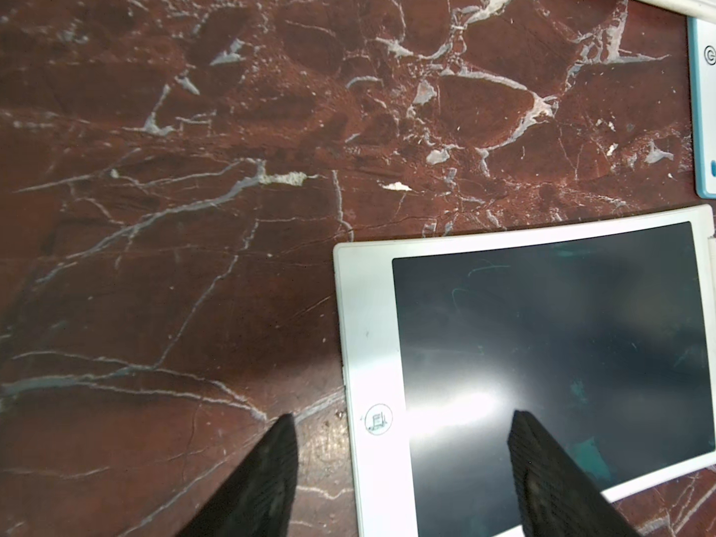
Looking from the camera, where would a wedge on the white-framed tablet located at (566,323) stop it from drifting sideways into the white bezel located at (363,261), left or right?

Left

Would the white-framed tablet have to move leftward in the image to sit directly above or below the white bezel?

Yes

